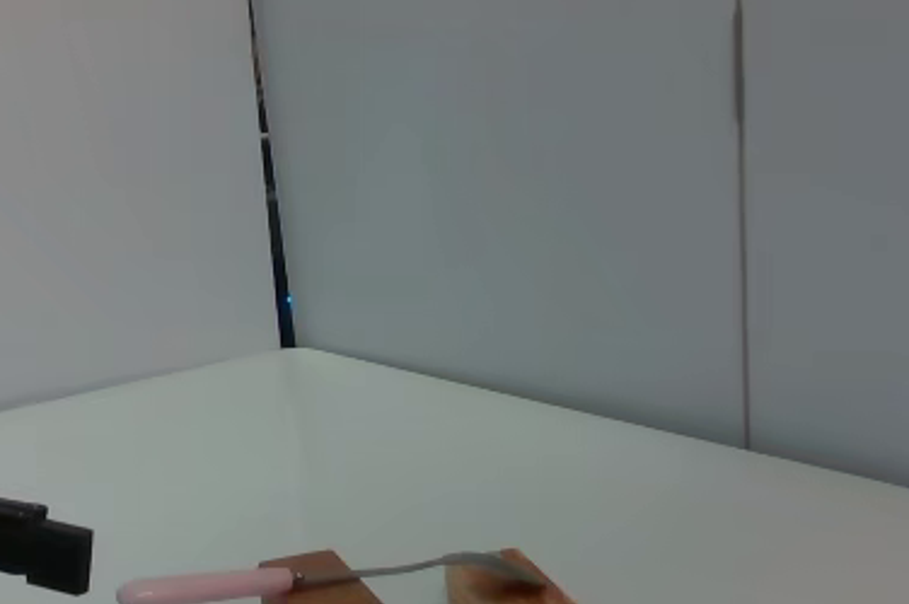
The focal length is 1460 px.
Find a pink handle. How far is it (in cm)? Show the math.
Location: (245, 583)
Endpoints: (117, 598), (292, 578)
Apparent span = √((292 − 117)² + (598 − 578)²) = 176 px
Physical span ≈ 6.0 cm
Distance = focal length × physical span / apparent span = 1460 × 6.0 / 176 = 49.8 cm
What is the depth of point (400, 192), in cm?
88.1
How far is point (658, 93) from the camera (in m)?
0.693
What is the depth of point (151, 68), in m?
0.928
